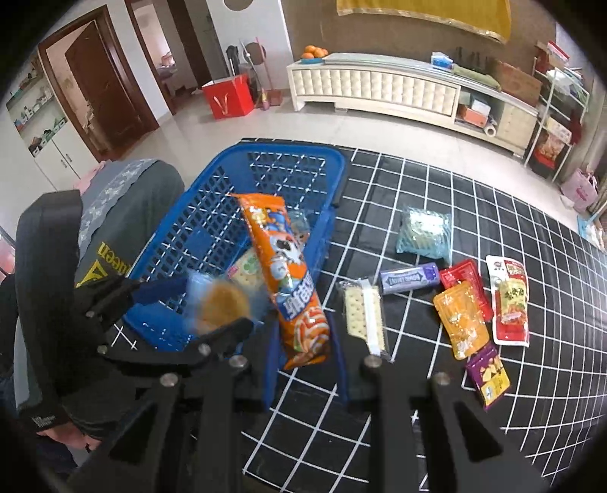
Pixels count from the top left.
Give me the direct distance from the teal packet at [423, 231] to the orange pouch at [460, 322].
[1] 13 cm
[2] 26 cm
[1]
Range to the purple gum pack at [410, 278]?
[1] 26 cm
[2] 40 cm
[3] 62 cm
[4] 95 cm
[1]
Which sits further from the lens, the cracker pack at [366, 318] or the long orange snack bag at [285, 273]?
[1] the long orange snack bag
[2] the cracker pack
[2]
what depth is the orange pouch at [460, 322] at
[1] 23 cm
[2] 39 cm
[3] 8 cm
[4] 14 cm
[1]
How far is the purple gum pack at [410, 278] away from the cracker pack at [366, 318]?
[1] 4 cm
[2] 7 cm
[2]
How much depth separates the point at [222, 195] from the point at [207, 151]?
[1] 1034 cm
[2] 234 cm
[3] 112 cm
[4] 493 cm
[3]
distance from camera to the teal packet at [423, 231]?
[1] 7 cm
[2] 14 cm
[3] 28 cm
[3]
